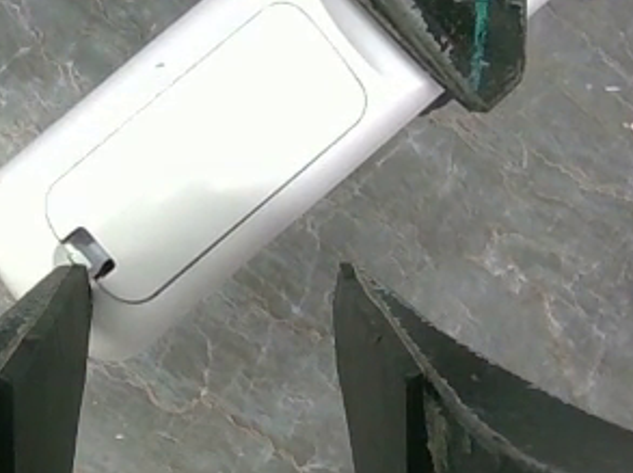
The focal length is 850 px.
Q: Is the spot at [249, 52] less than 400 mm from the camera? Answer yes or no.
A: yes
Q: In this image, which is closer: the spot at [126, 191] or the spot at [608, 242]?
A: the spot at [126, 191]
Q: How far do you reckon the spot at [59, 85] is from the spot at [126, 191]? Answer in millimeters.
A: 213 mm
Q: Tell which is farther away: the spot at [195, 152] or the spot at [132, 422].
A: the spot at [132, 422]
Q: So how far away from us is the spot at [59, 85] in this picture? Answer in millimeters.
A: 348 mm
